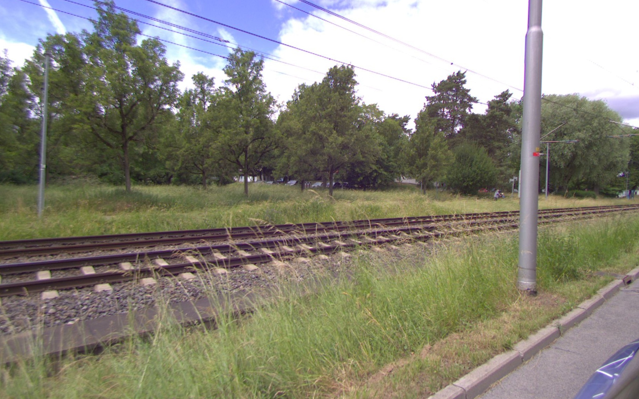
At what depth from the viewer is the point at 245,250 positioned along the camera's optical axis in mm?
8796

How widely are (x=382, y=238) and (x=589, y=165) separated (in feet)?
205

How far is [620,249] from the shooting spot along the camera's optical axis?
8.60m

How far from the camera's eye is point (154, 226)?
14.2 m

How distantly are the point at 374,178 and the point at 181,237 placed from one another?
42.6 metres

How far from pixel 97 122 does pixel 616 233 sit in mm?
21690

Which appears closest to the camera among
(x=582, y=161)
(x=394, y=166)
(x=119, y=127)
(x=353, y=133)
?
(x=119, y=127)

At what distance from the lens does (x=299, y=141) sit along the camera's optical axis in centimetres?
2963

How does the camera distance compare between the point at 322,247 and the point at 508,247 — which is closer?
the point at 508,247

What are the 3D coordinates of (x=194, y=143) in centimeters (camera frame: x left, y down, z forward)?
(940, -407, 2732)

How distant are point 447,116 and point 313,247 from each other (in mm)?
48852

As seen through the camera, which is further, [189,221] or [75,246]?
[189,221]

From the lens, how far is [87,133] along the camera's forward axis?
19299 mm

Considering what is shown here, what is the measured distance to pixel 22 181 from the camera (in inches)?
1322

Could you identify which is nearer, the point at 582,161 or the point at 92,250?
the point at 92,250

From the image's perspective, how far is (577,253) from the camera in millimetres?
6370

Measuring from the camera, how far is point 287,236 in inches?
426

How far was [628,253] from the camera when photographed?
8.74m

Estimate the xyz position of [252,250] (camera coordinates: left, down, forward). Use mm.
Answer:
(1631, 1186, 8842)

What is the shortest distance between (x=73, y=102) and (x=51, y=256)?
11562mm

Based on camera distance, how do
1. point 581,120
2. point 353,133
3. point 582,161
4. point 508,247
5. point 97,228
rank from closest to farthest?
point 508,247 < point 97,228 < point 353,133 < point 581,120 < point 582,161

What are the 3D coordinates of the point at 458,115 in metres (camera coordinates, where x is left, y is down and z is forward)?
(-19.06, -11.18, 50.21)

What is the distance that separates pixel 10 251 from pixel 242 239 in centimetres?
512
